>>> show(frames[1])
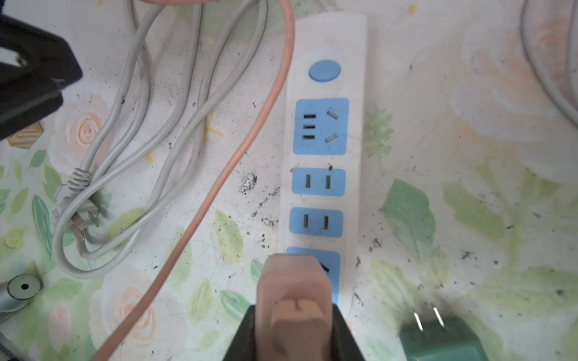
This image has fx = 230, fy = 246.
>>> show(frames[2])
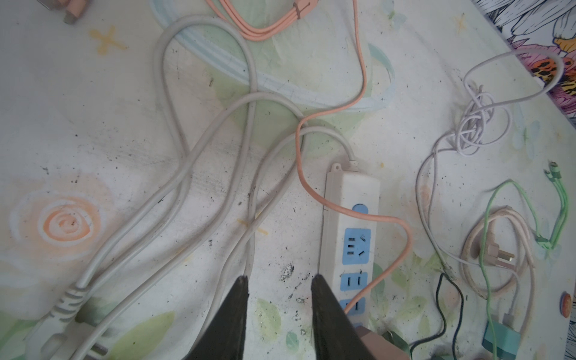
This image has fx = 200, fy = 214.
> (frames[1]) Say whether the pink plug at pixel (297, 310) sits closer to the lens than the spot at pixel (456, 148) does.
yep
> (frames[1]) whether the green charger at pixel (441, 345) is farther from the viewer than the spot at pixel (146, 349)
nope
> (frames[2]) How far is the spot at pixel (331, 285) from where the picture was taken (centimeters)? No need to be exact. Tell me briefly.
The spot at pixel (331, 285) sits about 20 cm away.
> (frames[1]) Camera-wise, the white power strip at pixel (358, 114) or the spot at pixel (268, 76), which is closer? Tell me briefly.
The white power strip at pixel (358, 114) is closest.
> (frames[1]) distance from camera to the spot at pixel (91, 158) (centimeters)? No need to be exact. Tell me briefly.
Depth: 22 cm.
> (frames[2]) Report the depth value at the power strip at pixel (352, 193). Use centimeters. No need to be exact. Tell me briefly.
Estimated at 20 cm.
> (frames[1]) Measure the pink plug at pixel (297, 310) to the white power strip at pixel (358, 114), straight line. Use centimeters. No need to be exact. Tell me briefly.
Roughly 11 cm in a straight line.
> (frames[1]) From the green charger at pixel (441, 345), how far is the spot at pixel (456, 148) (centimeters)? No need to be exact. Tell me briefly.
Just about 11 cm.
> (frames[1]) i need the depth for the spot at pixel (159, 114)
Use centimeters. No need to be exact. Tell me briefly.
It's about 21 cm away.
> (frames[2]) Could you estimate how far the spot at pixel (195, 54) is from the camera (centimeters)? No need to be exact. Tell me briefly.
Depth: 18 cm.
